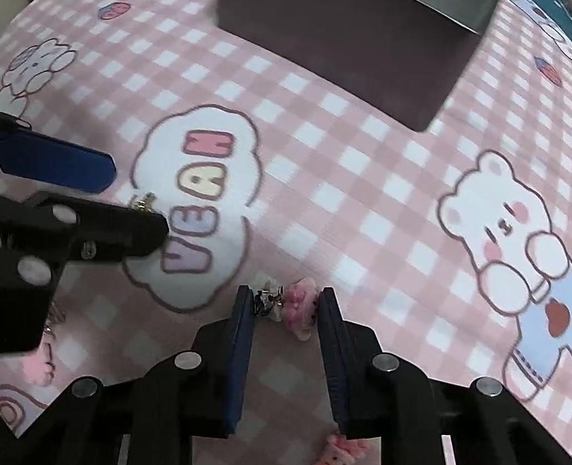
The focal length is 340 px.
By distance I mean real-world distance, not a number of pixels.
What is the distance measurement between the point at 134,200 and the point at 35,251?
83 millimetres

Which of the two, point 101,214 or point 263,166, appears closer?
point 101,214

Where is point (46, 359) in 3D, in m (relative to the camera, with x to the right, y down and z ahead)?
(-0.101, 0.056, 0.112)

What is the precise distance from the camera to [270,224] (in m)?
0.14

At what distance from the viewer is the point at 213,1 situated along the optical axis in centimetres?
19.1

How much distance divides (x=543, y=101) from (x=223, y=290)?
0.812 ft

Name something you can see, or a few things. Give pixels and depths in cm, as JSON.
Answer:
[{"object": "metal clasp", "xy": [270, 302], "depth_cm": 12.5}, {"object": "table", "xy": [340, 192], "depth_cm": 14.7}]

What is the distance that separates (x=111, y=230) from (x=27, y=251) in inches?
1.43

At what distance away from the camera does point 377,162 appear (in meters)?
0.15

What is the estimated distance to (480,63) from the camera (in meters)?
0.19

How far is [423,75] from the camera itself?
13.2 cm

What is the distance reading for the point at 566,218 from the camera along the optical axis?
152 mm

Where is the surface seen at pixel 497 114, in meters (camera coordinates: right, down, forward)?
(0.130, -0.070, 0.173)

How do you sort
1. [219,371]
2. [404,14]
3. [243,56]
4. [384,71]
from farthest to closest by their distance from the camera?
[243,56] → [384,71] → [404,14] → [219,371]

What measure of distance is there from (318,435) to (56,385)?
10.9 cm

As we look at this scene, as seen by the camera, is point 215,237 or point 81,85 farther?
point 81,85

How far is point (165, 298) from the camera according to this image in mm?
128

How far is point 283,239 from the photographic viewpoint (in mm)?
139
